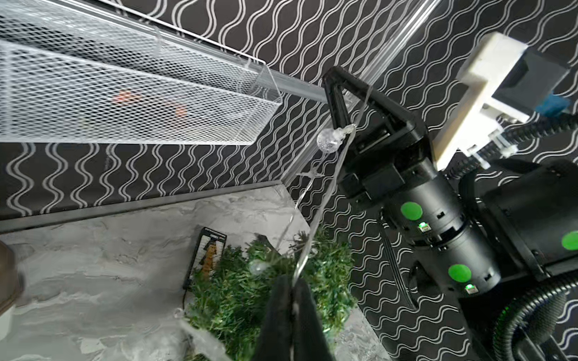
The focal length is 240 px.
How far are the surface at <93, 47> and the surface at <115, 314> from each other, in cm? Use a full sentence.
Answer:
distance from the surface at <93, 47> to the surface at <115, 314> is roughly 41.7 centimeters
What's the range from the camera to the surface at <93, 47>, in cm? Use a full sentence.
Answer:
Measured from the camera, the surface at <93, 47> is 28.1 centimeters away.
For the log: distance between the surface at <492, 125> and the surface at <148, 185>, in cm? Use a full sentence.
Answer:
The segment joining the surface at <492, 125> and the surface at <148, 185> has a length of 65.3 centimeters.
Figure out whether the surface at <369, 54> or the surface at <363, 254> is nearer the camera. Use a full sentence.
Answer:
In the depth comparison of the surface at <363, 254> and the surface at <369, 54>, the closer one is the surface at <369, 54>.
